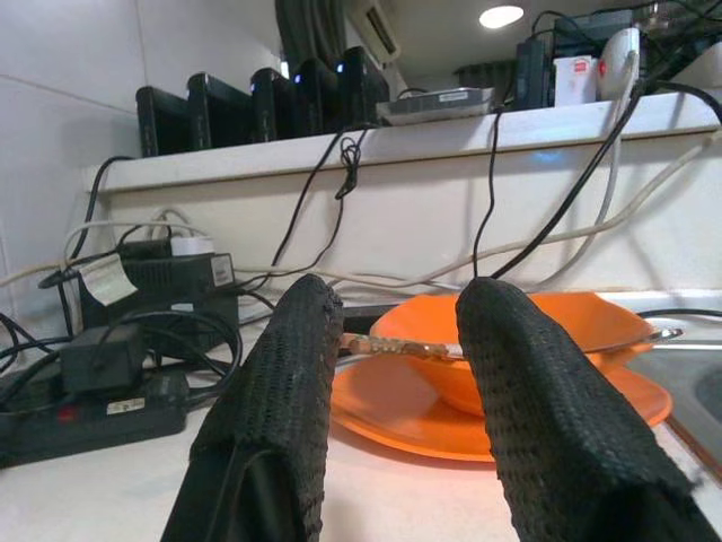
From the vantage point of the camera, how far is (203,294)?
52.8cm

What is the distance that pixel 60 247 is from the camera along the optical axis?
59.4 centimetres

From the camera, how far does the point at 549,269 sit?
0.529m

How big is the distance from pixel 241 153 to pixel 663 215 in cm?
49.8

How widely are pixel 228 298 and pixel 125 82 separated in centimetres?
42.2

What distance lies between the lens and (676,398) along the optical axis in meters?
0.331

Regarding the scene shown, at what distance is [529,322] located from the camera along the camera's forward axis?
0.076 meters

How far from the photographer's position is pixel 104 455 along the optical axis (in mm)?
315

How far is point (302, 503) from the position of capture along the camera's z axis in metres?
0.061

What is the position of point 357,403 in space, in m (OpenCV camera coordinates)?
(-0.005, 0.095, 0.332)

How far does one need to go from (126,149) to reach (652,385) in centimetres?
75.4

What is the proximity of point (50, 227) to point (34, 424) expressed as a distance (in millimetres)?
359

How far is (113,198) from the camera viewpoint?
0.674 m

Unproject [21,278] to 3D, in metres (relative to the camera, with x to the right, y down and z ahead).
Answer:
(-0.401, 0.006, 0.531)

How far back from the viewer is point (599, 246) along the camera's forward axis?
51.3 centimetres

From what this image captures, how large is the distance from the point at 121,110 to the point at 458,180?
0.540 m

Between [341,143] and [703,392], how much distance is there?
0.417 m

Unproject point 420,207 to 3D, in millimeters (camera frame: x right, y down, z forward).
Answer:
(68, -80, 554)

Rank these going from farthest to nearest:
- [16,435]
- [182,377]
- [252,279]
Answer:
[252,279] → [182,377] → [16,435]

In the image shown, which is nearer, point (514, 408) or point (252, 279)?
point (514, 408)

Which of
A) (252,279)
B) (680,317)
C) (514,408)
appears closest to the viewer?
(514,408)

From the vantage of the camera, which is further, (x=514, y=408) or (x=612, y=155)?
(x=612, y=155)
